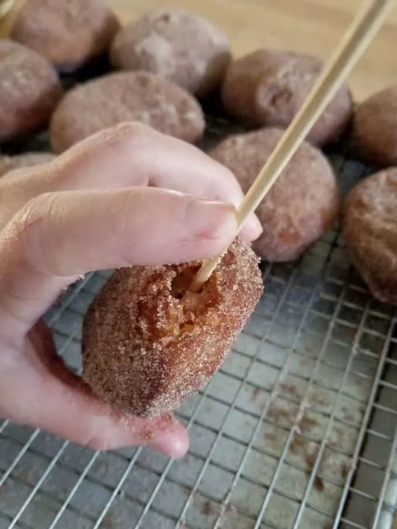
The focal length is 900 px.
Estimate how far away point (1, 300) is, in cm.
27.3
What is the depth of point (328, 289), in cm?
38.0
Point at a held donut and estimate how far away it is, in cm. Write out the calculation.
Pixel: (166, 330)
Edge pixels: (91, 386), (257, 262)
Span in the image = √((257 − 91)² + (386 − 262)²) = 207 px
Physical span ≈ 6.3 cm
Distance = focal length × physical span ÷ span in the image = 900 × 6.3 ÷ 207 = 27.4 cm
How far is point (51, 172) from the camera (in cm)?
29.1
